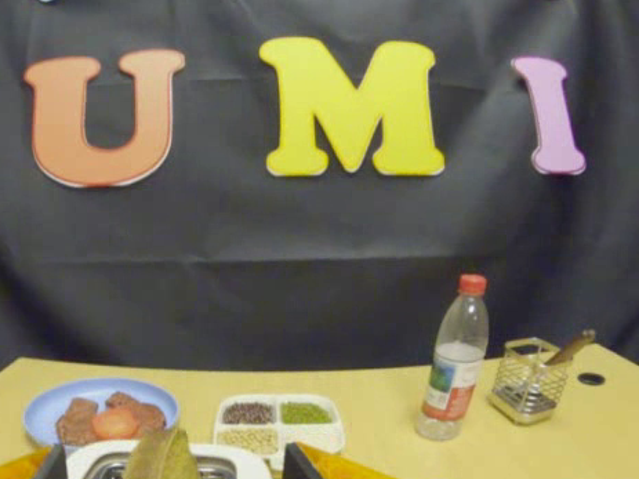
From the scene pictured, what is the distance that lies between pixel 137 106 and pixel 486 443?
847 mm

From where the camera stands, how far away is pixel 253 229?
0.809 meters

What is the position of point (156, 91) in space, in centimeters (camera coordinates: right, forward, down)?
(-29.0, 75.8, -32.6)

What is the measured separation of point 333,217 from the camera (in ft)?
2.768

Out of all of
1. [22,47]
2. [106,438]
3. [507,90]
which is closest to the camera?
[106,438]

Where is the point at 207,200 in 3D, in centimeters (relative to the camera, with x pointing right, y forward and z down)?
(-20.1, 78.8, -8.1)

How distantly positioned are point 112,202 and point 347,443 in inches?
23.92

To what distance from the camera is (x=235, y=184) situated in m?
0.800

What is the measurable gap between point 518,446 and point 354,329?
454mm

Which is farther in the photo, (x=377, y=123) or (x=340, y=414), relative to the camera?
(x=377, y=123)

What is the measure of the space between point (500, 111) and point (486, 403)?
675 mm

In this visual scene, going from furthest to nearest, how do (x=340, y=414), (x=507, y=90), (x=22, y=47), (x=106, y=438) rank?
(x=507, y=90) → (x=22, y=47) → (x=340, y=414) → (x=106, y=438)

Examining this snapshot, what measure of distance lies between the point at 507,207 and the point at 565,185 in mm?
202

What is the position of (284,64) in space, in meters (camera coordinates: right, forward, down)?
(-0.047, 0.810, -0.391)

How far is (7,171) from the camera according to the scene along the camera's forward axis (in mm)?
667

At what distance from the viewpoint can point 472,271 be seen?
0.907 meters

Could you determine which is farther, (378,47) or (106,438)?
(378,47)

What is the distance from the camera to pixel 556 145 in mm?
916

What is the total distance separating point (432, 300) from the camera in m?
0.893

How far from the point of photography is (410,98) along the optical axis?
2.841ft

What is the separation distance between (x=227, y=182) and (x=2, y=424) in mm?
597

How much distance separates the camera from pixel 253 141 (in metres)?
0.805

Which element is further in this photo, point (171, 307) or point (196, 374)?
point (171, 307)
